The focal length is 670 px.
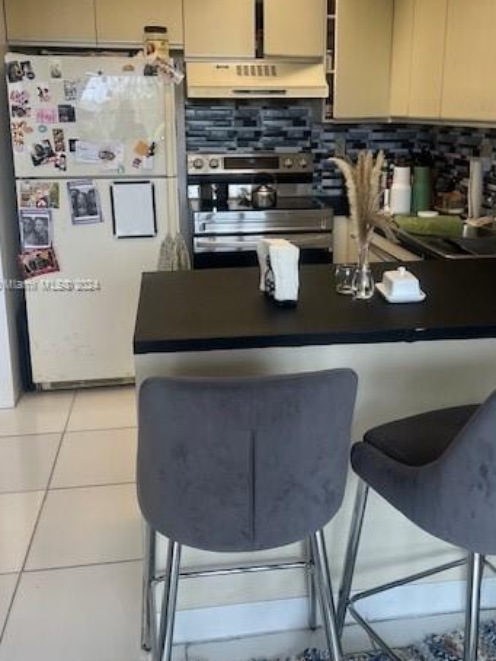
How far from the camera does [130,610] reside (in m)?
2.08

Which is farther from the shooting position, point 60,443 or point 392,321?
point 60,443

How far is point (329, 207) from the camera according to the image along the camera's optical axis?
3883mm

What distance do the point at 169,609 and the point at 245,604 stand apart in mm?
547

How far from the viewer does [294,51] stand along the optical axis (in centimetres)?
364

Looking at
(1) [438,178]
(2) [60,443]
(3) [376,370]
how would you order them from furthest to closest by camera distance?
(1) [438,178] > (2) [60,443] > (3) [376,370]

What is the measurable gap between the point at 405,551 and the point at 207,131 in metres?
2.92

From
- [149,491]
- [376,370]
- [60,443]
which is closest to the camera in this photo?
[149,491]

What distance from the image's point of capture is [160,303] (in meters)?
1.82

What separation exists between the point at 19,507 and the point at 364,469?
161 cm

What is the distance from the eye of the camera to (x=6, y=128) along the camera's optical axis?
343 cm

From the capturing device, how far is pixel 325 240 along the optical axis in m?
3.85

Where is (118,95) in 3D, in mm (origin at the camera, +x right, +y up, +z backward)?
(-627, 1139, -3233)

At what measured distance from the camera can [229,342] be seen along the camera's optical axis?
1.53m

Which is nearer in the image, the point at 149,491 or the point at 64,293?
the point at 149,491

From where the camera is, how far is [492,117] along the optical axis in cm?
266

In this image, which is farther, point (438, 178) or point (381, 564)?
point (438, 178)

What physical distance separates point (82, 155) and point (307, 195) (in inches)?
56.3

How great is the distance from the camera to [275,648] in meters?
1.92

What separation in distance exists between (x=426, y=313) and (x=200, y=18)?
2.63 m

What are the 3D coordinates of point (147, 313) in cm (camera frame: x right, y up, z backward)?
(-26, 4, -174)

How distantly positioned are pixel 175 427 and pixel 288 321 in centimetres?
48

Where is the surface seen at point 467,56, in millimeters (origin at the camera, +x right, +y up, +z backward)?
(959, 1197, -2834)
